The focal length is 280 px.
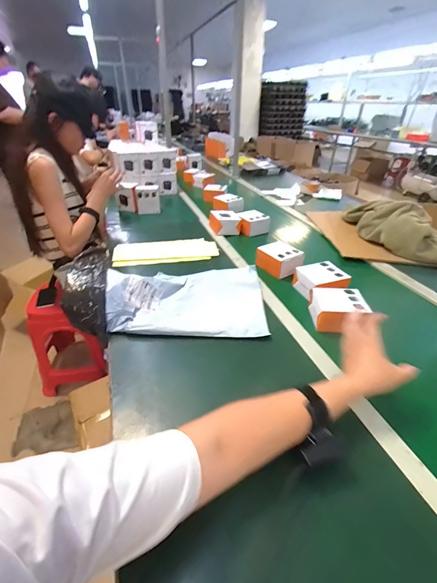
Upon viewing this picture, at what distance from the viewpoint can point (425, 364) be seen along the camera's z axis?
72.9 cm

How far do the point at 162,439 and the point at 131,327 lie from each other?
35.1cm

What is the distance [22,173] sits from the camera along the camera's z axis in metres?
0.727

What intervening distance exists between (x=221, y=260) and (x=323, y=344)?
403 millimetres

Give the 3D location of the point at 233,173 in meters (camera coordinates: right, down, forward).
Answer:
(0.096, -0.752, 1.802)

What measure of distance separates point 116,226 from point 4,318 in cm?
104.8

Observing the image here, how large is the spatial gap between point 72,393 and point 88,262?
24.22 inches

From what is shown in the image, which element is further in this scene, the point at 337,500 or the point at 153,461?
the point at 337,500

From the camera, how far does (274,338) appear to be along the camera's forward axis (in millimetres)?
617

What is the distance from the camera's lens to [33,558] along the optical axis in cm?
17.3

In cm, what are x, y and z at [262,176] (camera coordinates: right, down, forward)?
(28.5, -75.1, 184.7)

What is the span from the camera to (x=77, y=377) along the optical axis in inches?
51.04

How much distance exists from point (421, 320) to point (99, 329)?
2.685 feet

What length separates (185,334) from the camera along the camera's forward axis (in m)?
0.630

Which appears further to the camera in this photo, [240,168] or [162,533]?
[240,168]

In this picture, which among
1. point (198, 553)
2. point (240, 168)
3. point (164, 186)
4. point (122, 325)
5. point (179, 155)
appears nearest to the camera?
point (198, 553)

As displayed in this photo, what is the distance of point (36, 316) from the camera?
1.148 metres

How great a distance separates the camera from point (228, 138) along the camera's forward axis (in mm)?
2083

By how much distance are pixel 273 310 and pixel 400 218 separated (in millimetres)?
553

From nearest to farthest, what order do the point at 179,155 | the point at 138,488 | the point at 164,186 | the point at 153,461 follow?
the point at 138,488
the point at 153,461
the point at 164,186
the point at 179,155

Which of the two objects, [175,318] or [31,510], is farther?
[175,318]

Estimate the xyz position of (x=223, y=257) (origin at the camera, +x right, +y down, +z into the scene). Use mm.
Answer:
(18, -112, 937)

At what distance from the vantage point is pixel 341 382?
44.5cm
